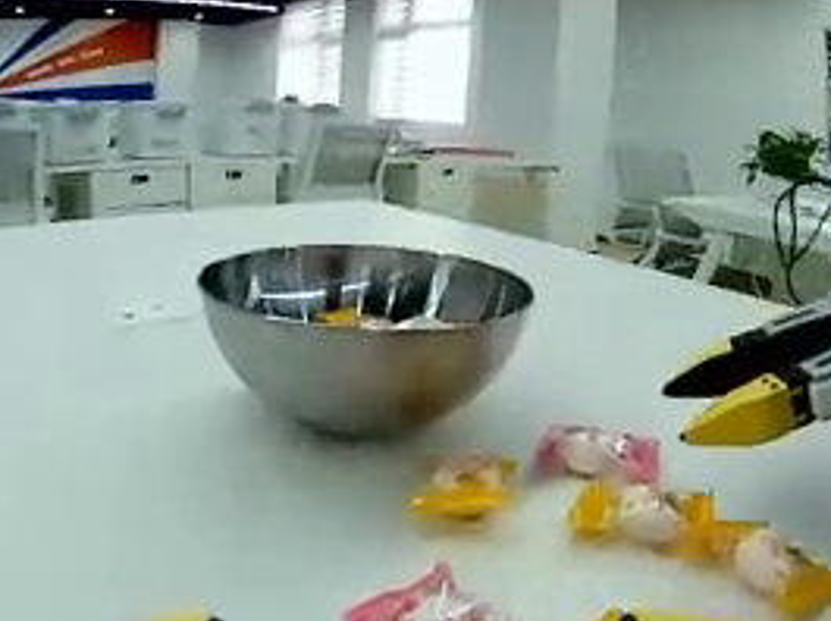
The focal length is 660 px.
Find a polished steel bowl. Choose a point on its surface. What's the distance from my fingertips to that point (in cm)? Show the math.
Where the fingertips would meet: at (409, 561), depth ≈ 12.4 cm
Polished steel bowl: at (286, 349), depth ≈ 31.1 cm
Ahead = object depth − fingertip depth = 31.1 − 12.4 = 18.7 cm
Right of the fingertips ≈ -6.2 cm
Down from the fingertips ≈ -3.0 cm
Distance = √(ahead² + right² + down²) = √(18.7² + (-6.2)² + (-3.0)²) = 19.9 cm
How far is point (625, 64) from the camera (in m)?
5.042
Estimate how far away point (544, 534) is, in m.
0.302
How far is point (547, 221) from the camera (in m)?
4.373
